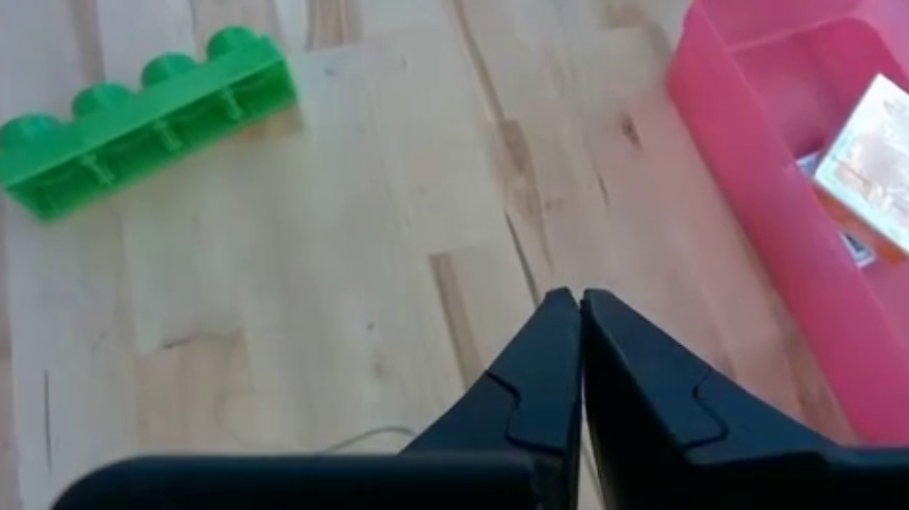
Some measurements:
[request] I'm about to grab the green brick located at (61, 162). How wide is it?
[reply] 1.5 inches
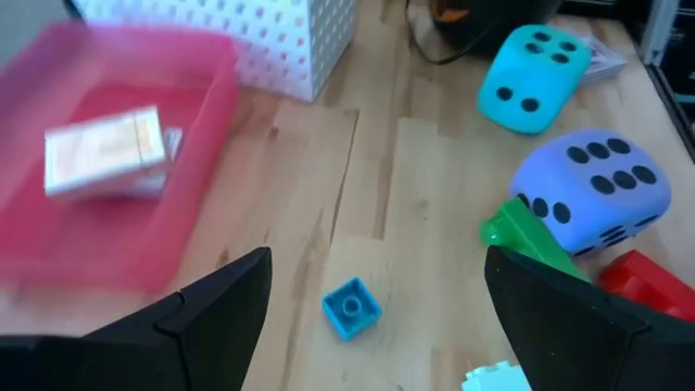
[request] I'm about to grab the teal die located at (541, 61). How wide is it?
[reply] 3.1 inches
